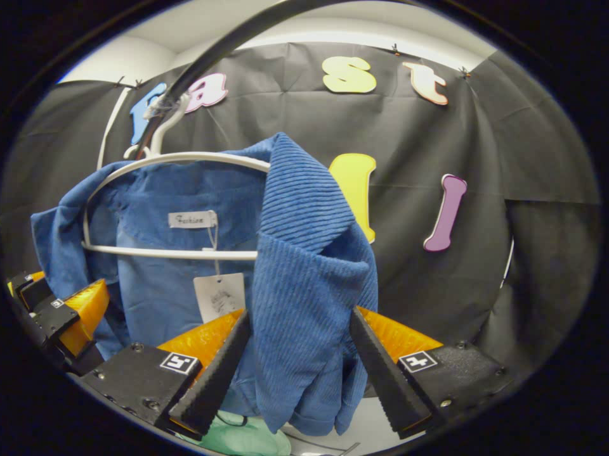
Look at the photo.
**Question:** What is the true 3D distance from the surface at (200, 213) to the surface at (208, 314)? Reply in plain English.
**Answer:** It's about 106 mm.

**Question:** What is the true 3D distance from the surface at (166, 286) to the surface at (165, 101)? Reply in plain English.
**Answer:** It's about 210 mm.

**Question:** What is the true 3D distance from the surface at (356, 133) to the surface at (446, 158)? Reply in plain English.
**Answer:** It's about 323 mm.

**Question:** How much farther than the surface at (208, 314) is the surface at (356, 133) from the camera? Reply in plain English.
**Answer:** by 387 mm

